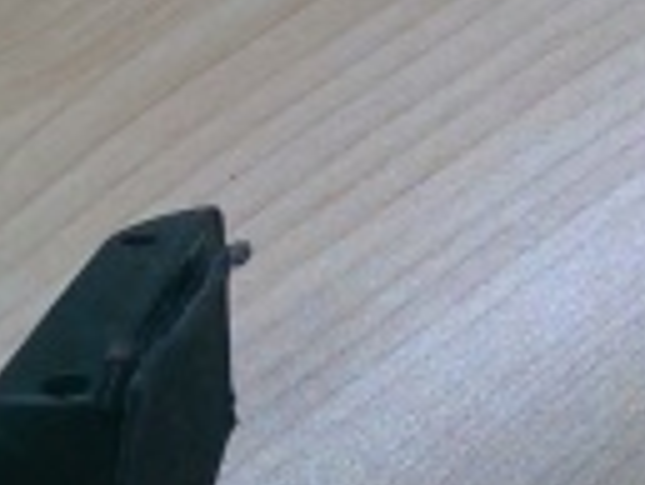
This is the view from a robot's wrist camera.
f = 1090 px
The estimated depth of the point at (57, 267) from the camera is 0.16 m.
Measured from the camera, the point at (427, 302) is 0.15 m away.
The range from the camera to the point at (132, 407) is 0.08 m.
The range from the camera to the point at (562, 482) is 0.13 m.
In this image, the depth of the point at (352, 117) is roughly 0.17 m.
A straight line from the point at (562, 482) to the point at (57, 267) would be 0.08 m long.
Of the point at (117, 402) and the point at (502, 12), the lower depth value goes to the point at (117, 402).
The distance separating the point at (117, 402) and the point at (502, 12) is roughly 0.13 m.
